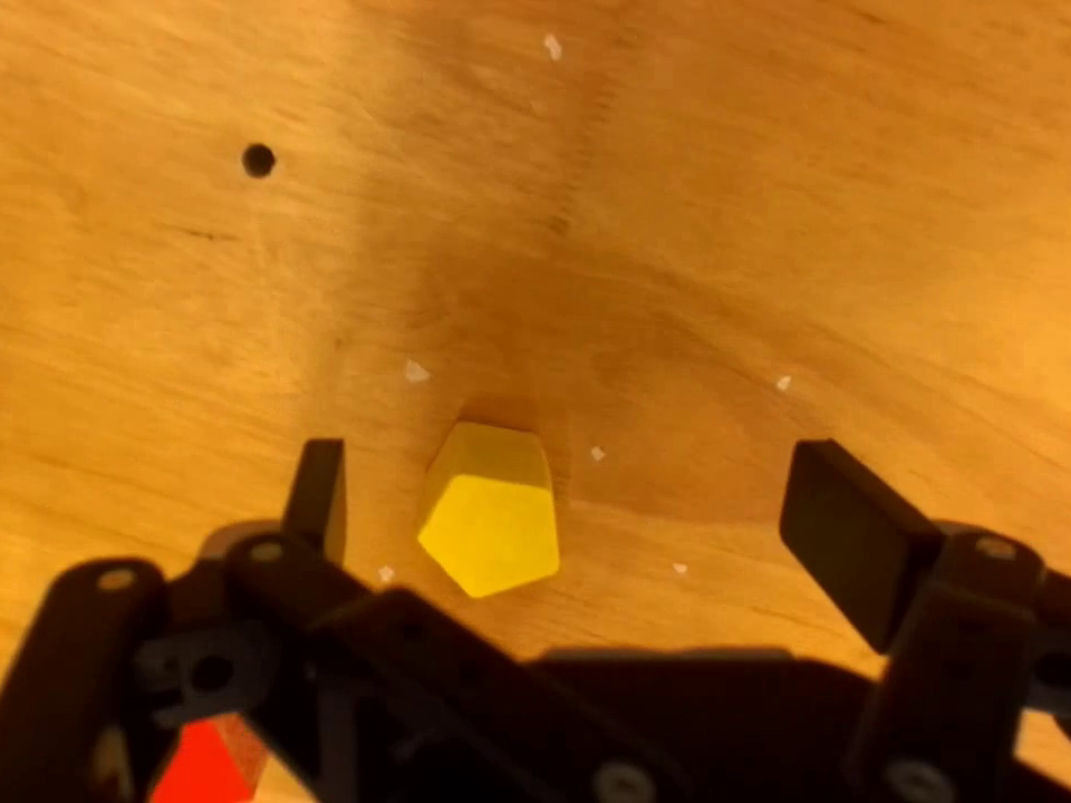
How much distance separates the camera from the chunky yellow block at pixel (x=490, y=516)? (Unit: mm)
It's 210 millimetres away.
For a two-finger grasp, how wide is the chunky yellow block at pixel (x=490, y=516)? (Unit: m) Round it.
roughly 0.03 metres
